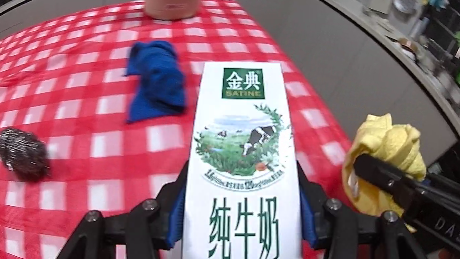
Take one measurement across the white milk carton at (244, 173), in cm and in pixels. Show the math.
Actual size: about 5.2 cm
Edge pixels: (187, 173), (297, 173)
Size in the image = 297 - 187 = 110 px
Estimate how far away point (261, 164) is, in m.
0.095
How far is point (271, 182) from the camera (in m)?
0.090
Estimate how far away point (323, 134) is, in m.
0.245
